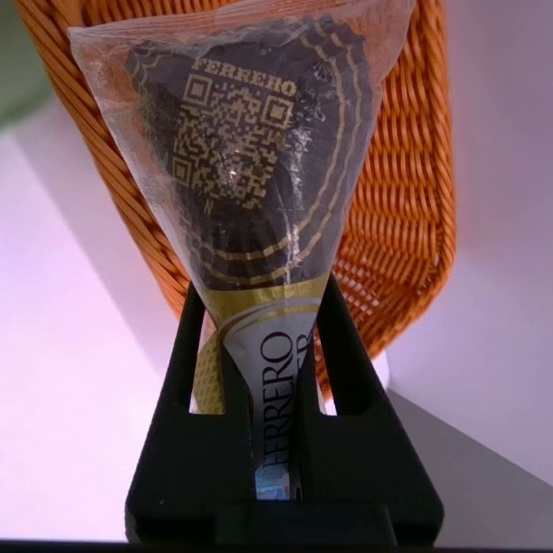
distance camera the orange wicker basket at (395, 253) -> Approx. 352 mm.
